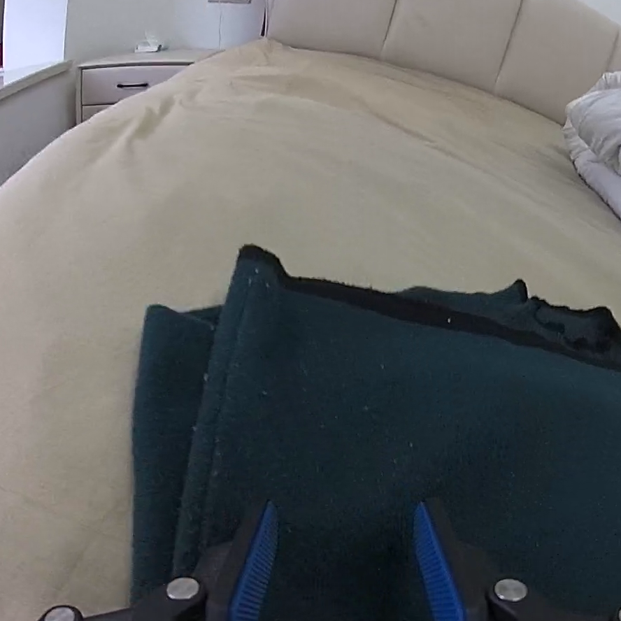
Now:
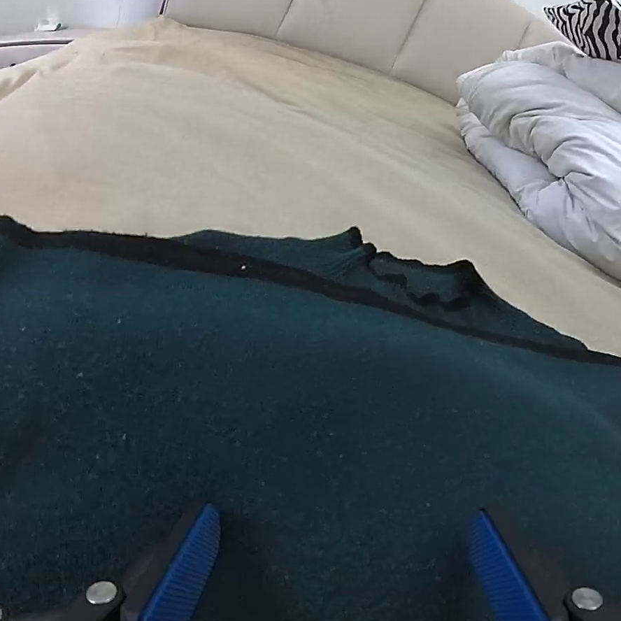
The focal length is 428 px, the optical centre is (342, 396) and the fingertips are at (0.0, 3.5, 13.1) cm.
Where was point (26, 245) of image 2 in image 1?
[286, 288]
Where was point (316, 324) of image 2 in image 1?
[513, 368]
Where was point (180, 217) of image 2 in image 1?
[386, 269]
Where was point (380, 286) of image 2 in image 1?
[544, 331]
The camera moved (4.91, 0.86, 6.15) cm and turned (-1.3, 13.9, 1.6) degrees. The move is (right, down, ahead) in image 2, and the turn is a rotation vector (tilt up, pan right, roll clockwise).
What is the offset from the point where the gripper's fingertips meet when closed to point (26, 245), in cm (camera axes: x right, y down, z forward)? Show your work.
Same point in image 1: (286, 288)
Lens distortion: too large to triangulate
Estimated depth ~ 13.4 cm
Right of the camera ~ -13.2 cm
Down from the camera ~ -6.3 cm
From the fingertips = (right, down, depth) - fingertips = (-13.2, -6.3, 13.4) - (0.0, 3.5, 13.1) = (-13.2, -9.8, 0.3) cm
Between the fingers? no
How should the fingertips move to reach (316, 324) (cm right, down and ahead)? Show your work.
Same point in image 1: (513, 368)
Lens distortion: too large to triangulate
Estimated depth ~ 16.8 cm
Right of the camera = (x - centre x) * depth / focal length = (316 - 342) * 16.8 / 428 = -1.0 cm
Down from the camera = (y - centre y) * depth / focal length = (324 - 396) * 16.8 / 428 = -2.8 cm
From the fingertips = (right, down, depth) - fingertips = (-1.0, -2.8, 16.8) - (0.0, 3.5, 13.1) = (-1.0, -6.3, 3.7) cm
Between the fingers? no
